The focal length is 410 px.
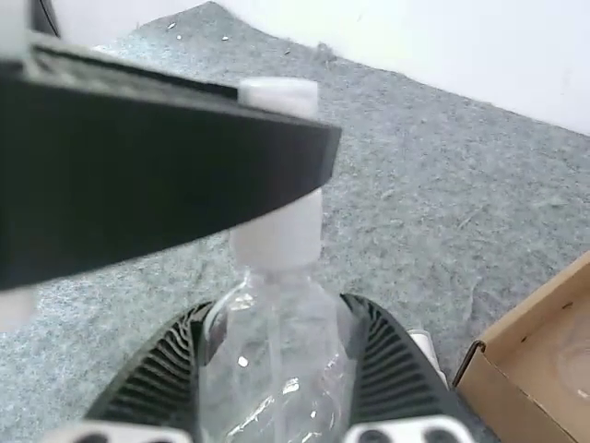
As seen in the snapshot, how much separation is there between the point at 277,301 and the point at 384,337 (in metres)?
0.029

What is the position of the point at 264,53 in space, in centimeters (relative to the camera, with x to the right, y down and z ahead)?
(-5.2, -22.4, 55.2)

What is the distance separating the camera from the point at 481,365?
0.192 m

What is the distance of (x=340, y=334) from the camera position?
110 millimetres

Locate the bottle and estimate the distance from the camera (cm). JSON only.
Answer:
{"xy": [277, 369], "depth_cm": 10.4}

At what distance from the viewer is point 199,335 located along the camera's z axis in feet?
0.332

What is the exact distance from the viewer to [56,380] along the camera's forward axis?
244 mm

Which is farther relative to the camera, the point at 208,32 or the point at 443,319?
the point at 208,32

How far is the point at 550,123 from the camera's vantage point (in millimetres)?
407

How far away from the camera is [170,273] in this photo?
295 mm

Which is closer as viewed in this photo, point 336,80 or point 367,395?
point 367,395

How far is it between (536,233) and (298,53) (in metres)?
0.377

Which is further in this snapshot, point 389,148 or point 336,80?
point 336,80

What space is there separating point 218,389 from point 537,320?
210 mm

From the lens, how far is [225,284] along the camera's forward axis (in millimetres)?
286

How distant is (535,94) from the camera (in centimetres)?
40.3

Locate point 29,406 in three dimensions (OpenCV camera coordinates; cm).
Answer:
(-15.5, 10.4, 23.4)

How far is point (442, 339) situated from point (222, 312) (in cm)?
18.5
